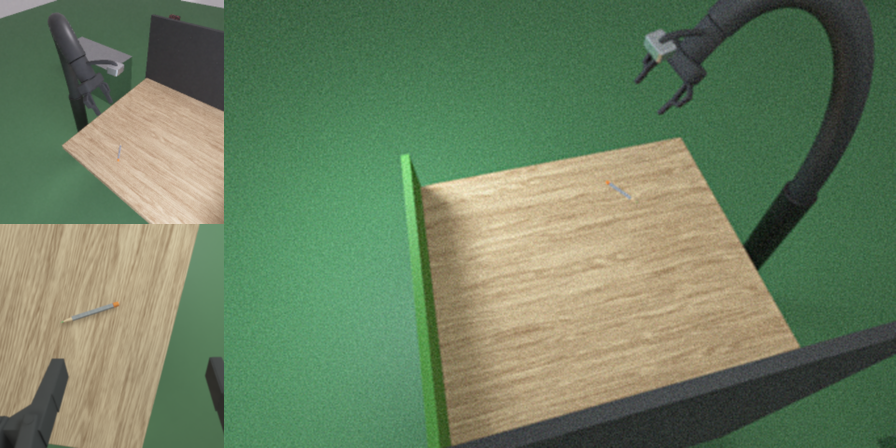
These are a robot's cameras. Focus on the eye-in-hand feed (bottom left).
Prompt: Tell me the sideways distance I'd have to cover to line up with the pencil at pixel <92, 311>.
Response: Left 7.5 cm

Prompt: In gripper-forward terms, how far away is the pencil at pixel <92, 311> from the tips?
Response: About 25.0 cm

